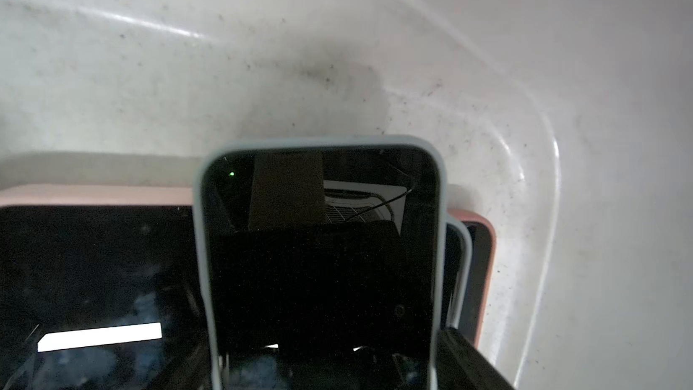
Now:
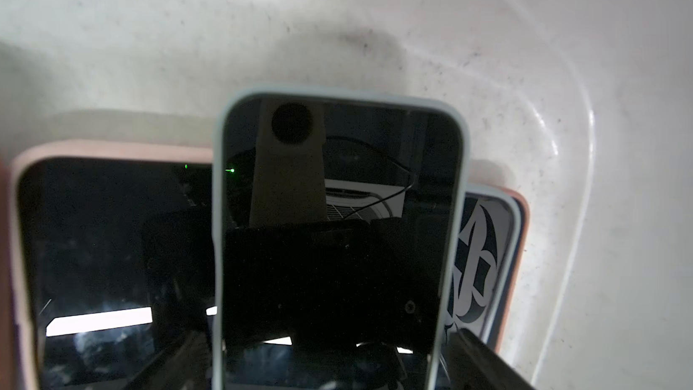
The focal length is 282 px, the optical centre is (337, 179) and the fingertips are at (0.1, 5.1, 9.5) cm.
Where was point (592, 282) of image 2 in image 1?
[563, 303]
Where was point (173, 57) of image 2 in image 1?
[132, 98]
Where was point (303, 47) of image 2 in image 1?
[264, 83]
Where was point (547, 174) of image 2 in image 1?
[517, 196]
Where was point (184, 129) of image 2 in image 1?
[146, 168]
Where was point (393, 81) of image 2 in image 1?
[358, 113]
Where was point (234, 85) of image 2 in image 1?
[195, 122]
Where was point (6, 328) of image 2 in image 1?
out of view
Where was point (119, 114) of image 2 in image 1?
[77, 156]
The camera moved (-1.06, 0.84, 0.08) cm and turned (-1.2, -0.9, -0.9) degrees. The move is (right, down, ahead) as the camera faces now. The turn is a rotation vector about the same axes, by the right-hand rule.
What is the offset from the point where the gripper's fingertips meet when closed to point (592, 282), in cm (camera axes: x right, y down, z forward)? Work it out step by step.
Same point in image 1: (563, 303)
Lens distortion: small
Corrected for the turn = (563, 303) rotated by (1.2, 0.9, 0.9) degrees = (566, 301)
Parallax in x = 566 - 592 = -26 px
Pixels from centre = 566 - 337 = 229 px
Depth = (focal length · move right - pixels from centre · move ahead) / parallax = (282 · (-1.06) - 229 · 0.08) / (-26) = (-298.92 - 18.32) / (-26) = -317.24 / (-26) = 12.2 cm
Right of the camera ≈ 11.1 cm
Down from the camera ≈ 4.1 cm
Offset = (right, down, depth) - fingertips = (11.1, 4.1, 12.2) - (0.1, 5.1, 9.5) = (11.0, -1.0, 2.7) cm
If I closed now, would that point be between the fingertips? no
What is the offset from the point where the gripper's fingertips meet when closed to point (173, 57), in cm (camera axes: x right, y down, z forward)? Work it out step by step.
Same point in image 1: (132, 98)
Lens distortion: small
Corrected for the turn = (132, 98) rotated by (1.2, 0.9, 0.9) degrees = (139, 89)
Parallax in x = 139 - 173 = -34 px
Pixels from centre = 139 - 337 = -198 px
Depth = (focal length · move right - pixels from centre · move ahead) / parallax = (282 · (-1.06) - (-198) · 0.08) / (-34) = (-298.92 - (-15.84)) / (-34) = -283.08 / (-34) = 8.3 cm
Right of the camera ≈ -4.8 cm
Down from the camera ≈ -3.4 cm
Offset = (right, down, depth) - fingertips = (-4.8, -3.4, 8.3) - (0.1, 5.1, 9.5) = (-4.9, -8.5, -1.2) cm
If I closed now, would that point be between the fingertips? no
